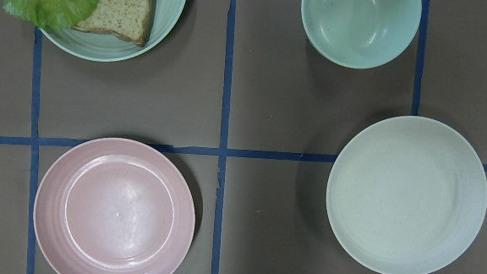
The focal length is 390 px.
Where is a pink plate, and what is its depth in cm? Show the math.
Pixel: (113, 215)
Edge pixels: (34, 217), (194, 217)
Size in the image = 194 - 34 = 160 px
Actual size ≈ 20.0 cm
Depth = focal length * actual size / size in the image = 390 * 20.0 / 160 = 48.8 cm
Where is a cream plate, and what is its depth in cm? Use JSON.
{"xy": [407, 195], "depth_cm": 50.0}
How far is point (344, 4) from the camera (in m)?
0.487
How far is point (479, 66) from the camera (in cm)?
49.9
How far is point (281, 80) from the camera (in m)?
0.499
